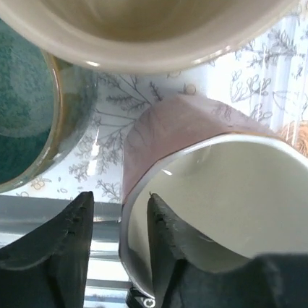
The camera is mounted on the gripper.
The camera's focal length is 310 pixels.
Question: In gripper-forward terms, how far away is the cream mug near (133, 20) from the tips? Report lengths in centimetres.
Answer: Roughly 11.3 centimetres ahead of the tips.

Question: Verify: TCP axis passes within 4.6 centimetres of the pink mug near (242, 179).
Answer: No.

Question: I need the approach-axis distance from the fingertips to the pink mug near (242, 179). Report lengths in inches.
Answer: 0.9 inches forward.

